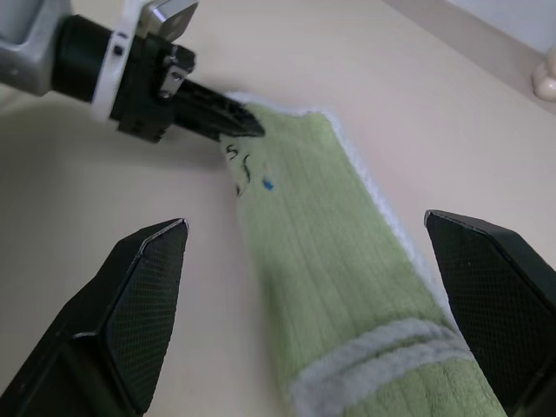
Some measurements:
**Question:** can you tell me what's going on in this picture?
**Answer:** a robot gripper is holding one corner of a green cloth with white edging on a pale surface, with another gripper's black fingers in the foreground.

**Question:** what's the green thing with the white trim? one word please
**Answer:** cloth

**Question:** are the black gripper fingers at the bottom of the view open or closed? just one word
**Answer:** open

**Question:** If I'm looking through this camera, how far away is the towel at [330, 226]? No need to be exact.
**Answer:** The depth is 218 millimetres.

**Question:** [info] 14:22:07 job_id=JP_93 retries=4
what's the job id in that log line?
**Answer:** JP_93

